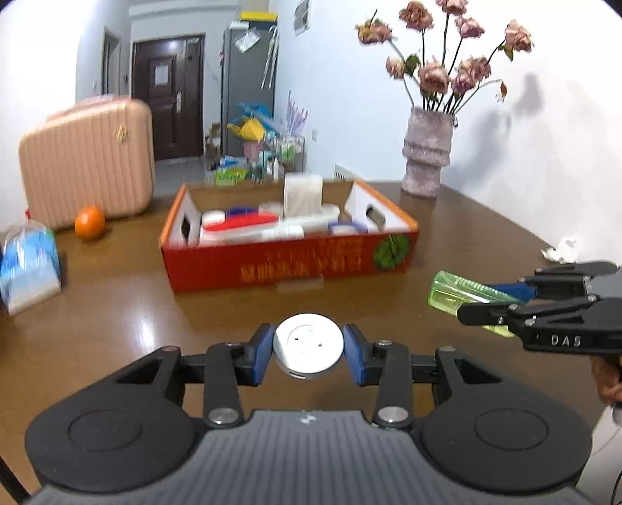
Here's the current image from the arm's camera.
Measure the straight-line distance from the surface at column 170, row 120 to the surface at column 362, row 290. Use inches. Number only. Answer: 182.4
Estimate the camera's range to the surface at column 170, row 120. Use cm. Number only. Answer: 376.5
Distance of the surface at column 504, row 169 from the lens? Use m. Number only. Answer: 0.648
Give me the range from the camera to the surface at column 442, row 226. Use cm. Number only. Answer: 56.0
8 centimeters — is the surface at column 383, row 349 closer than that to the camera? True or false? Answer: false
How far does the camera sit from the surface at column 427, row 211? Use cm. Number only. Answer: 62.6
